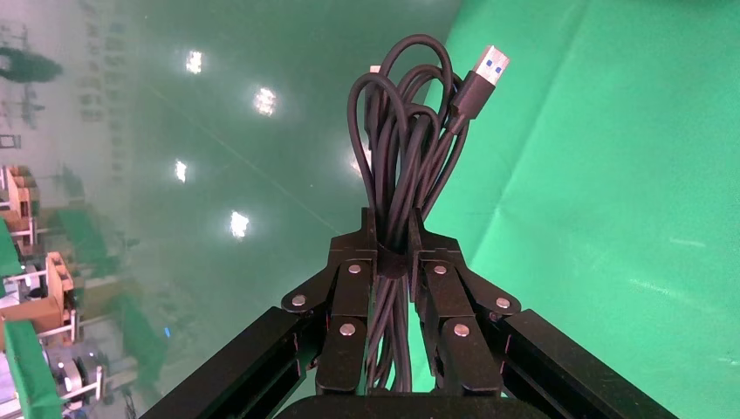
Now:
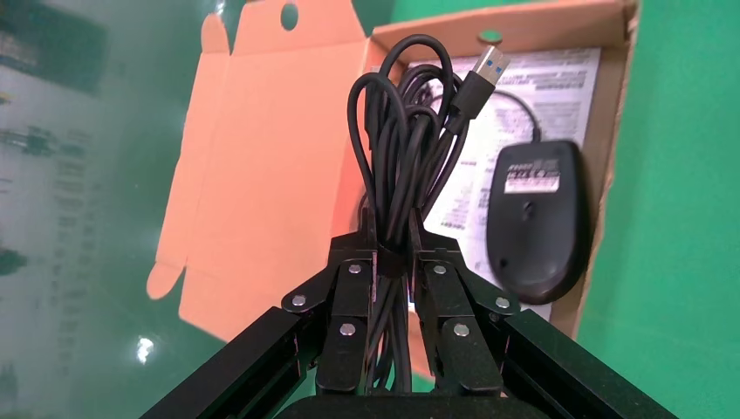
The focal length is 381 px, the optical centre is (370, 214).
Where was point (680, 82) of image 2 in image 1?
out of view
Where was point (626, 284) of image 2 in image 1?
out of view
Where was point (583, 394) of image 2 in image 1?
on the gripper
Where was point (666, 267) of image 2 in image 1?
out of view
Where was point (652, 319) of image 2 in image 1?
out of view
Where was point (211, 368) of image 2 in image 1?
on the gripper
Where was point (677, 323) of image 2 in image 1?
out of view
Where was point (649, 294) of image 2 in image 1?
out of view
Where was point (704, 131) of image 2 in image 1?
out of view
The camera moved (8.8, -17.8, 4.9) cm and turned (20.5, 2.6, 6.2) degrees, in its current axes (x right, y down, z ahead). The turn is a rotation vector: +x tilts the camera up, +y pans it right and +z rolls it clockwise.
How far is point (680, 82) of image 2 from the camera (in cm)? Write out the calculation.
Same point in image 1: out of view, so can't triangulate
Estimated depth ≈ 21.4 cm
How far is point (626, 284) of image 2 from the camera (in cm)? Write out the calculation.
Same point in image 1: out of view, so can't triangulate
Estimated depth ≈ 22.5 cm
